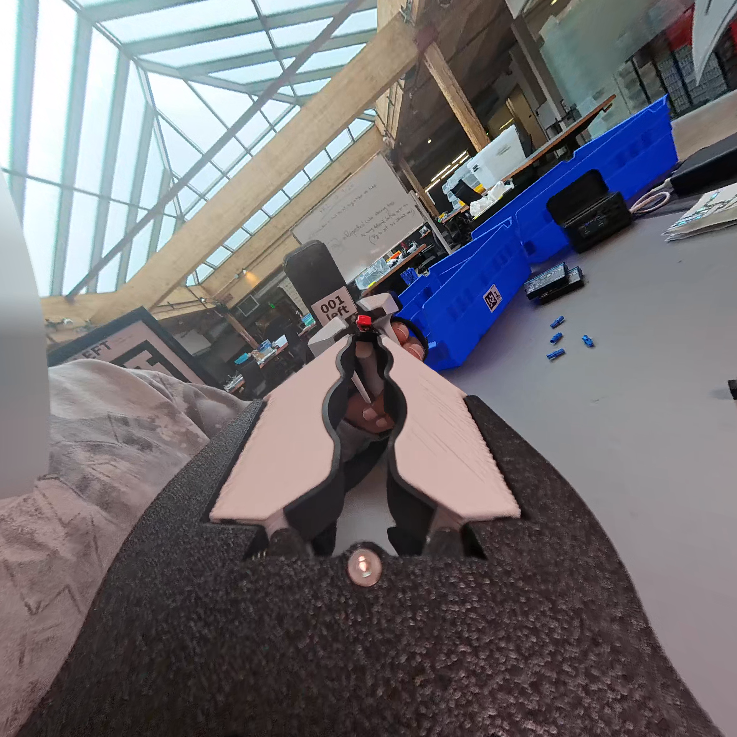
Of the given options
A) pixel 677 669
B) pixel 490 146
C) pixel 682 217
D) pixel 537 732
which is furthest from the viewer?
pixel 490 146

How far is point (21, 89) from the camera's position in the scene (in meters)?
3.815

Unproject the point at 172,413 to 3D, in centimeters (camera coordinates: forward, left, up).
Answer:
(33.5, 21.3, -4.9)

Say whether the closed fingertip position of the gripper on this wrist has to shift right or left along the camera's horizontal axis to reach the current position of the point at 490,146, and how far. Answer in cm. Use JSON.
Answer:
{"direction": "right", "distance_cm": 151.7}

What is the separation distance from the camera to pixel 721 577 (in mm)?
122

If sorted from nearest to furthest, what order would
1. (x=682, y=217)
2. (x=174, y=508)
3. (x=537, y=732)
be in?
(x=537, y=732)
(x=174, y=508)
(x=682, y=217)

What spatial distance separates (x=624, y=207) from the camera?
1.425 feet

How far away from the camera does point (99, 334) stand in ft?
2.216

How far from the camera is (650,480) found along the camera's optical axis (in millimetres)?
165

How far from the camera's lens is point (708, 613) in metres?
0.117

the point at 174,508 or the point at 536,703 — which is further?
the point at 174,508

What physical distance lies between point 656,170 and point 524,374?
0.507 m

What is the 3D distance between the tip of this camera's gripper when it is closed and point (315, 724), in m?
0.129

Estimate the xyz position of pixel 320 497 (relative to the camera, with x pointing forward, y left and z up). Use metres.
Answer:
(0.068, 0.011, -0.029)

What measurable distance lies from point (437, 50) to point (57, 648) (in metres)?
6.497

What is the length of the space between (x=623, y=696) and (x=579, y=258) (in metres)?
0.551

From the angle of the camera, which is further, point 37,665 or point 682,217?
point 682,217

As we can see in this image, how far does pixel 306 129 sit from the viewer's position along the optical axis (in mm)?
4876

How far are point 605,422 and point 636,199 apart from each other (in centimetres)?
51.2

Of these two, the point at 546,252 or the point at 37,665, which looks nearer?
the point at 37,665

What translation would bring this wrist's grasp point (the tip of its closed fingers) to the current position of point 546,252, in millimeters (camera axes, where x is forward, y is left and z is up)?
(393, -314, 190)

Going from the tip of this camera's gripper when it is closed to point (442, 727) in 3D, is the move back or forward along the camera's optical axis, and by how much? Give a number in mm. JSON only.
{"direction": "back", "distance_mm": 116}

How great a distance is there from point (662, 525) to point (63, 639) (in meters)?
0.306

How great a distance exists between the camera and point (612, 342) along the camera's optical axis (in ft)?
0.886

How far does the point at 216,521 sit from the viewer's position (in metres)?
0.063

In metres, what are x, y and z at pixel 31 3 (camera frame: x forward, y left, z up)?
(3.563, 3.881, 4.204)

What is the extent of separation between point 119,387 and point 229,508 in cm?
35.2
